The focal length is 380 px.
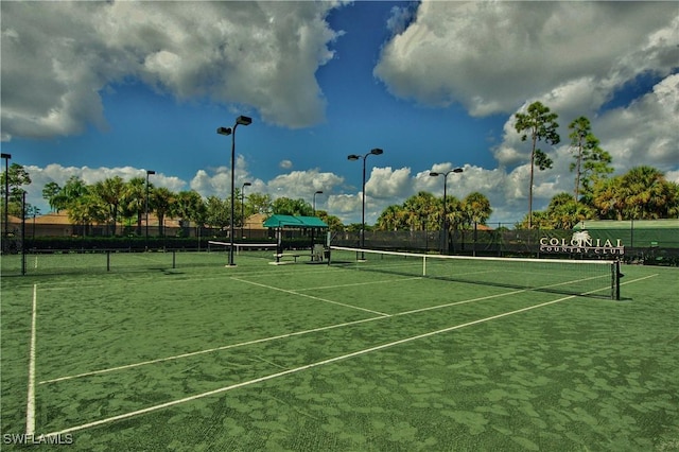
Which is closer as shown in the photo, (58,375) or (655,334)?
(58,375)

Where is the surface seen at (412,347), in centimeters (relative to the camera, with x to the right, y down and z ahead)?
(121, 203, 629)

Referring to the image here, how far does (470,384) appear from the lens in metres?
4.75

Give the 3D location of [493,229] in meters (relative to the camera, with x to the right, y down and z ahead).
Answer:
(11.72, 0.28, 28.61)

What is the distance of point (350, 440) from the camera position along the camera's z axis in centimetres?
346

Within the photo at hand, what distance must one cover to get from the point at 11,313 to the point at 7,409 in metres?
5.98

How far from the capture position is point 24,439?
11.3ft

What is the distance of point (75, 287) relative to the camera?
1262cm

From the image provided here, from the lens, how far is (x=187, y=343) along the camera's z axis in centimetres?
643

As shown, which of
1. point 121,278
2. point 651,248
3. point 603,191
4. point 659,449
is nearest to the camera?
point 659,449

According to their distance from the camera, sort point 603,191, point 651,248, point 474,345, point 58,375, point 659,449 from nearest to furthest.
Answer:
point 659,449, point 58,375, point 474,345, point 651,248, point 603,191

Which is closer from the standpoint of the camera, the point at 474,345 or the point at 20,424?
the point at 20,424

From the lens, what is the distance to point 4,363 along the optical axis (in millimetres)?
5305

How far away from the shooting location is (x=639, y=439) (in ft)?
11.7

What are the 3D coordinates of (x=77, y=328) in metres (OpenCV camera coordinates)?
(-5.10, 2.00, 7.35)

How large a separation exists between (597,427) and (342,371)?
2900mm

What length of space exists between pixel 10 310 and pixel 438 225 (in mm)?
54952

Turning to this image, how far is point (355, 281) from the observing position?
15180 mm

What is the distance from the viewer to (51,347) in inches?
241

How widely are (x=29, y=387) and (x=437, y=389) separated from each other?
492cm

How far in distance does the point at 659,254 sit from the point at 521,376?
2812cm

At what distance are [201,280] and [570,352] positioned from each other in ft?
41.0

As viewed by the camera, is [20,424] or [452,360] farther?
[452,360]
